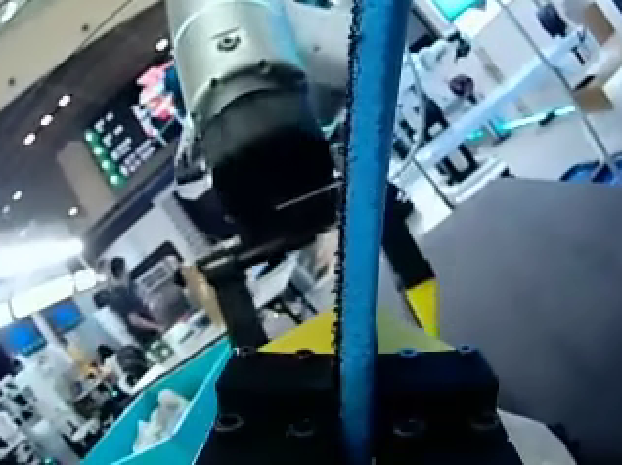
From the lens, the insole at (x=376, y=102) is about 0.2 feet away.
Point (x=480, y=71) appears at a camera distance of 12.8 feet.
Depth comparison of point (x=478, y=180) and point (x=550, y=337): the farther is point (x=478, y=180).
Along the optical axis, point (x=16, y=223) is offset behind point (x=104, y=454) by 18.9 feet.
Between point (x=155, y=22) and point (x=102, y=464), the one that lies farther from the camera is point (x=155, y=22).
